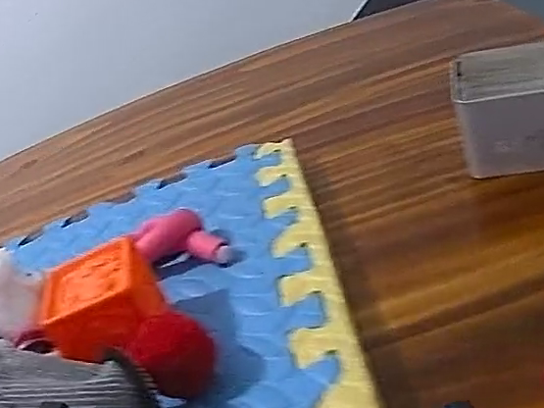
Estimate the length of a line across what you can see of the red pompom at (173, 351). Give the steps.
Actual span ≈ 4.2 cm
Endpoints: (143, 321), (207, 385)
Apparent span = √((207 − 143)² + (385 − 321)²) = 91 px
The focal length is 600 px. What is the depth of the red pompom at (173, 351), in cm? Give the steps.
Depth = focal length × actual span / apparent span = 600 × 4.2 / 91 = 27.7 cm
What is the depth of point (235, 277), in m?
0.355
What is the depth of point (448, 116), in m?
0.473
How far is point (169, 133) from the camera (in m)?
0.664
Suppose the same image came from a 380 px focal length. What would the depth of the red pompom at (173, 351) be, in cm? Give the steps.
Depth = focal length × actual span / apparent span = 380 × 4.2 / 91 = 17.5 cm
